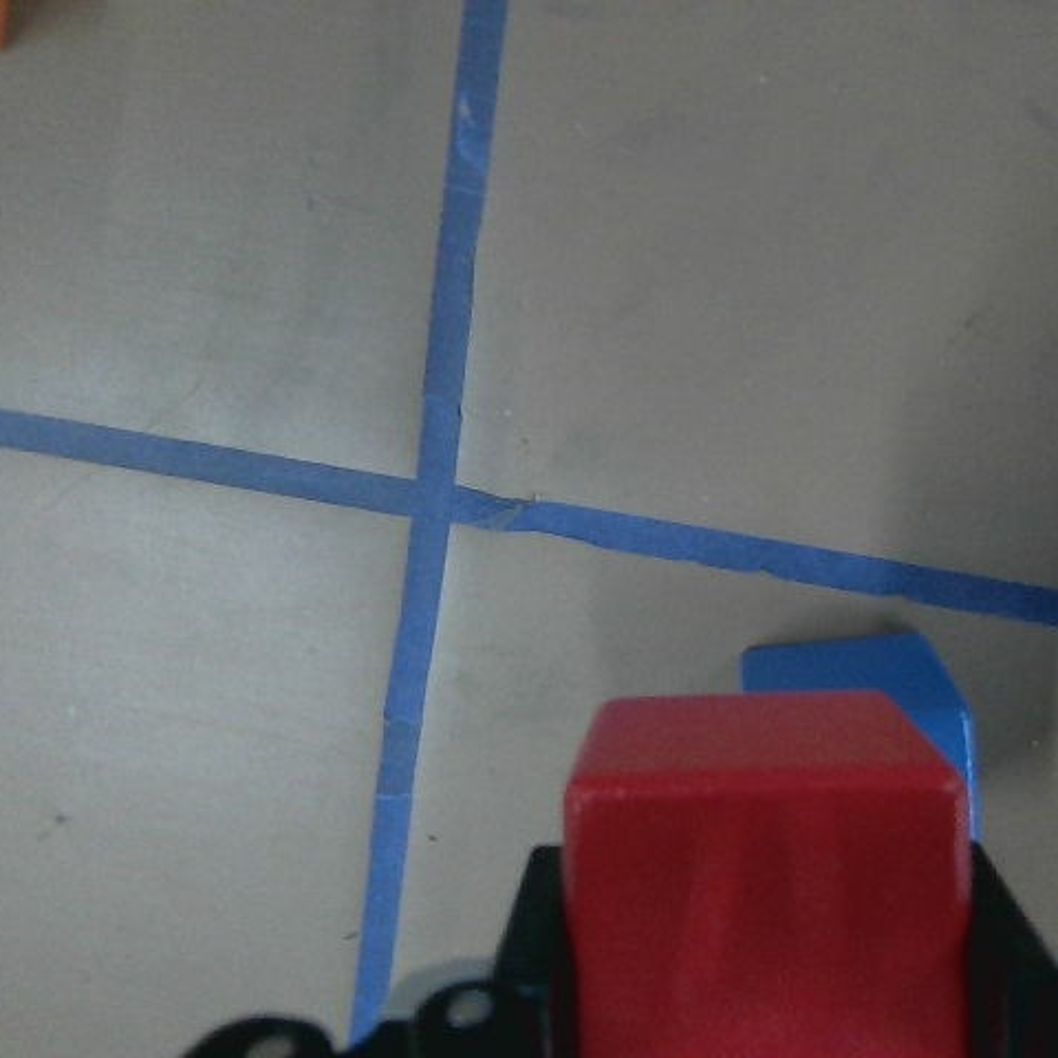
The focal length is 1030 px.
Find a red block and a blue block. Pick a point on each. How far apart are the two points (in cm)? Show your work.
Red block: at (768, 847), depth ≈ 12.2 cm
Blue block: at (900, 666), depth ≈ 24.5 cm
Difference across the image ≈ 4.3 cm
Depth difference = 24.5 − 12.2 = 12.3 cm
Straight-line distance = √(difference across the image² + depth difference²) = √(4.3² + 12.3²) = 13.0 cm
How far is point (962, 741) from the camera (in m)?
0.216
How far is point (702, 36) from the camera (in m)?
0.234
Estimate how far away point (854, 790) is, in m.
0.122
